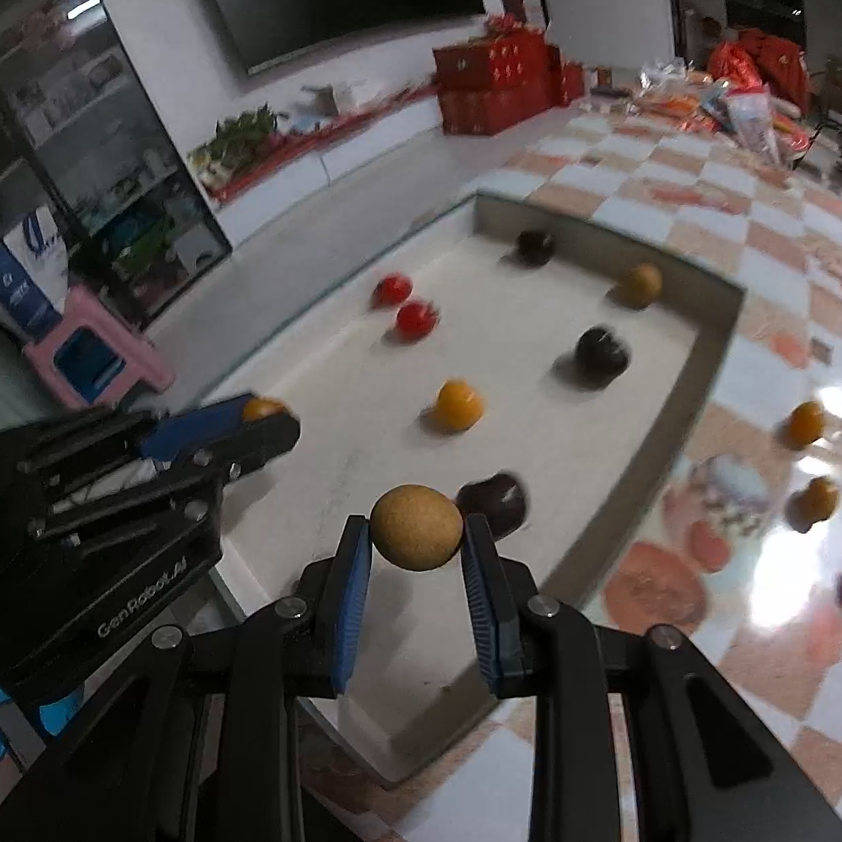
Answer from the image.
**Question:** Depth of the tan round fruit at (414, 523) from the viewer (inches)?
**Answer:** 4.3 in.

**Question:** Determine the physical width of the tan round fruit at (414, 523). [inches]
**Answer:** 1.0 in.

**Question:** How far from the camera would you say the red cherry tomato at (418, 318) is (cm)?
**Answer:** 22.7 cm.

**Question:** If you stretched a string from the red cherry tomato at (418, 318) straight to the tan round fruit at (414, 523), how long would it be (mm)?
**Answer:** 146 mm.

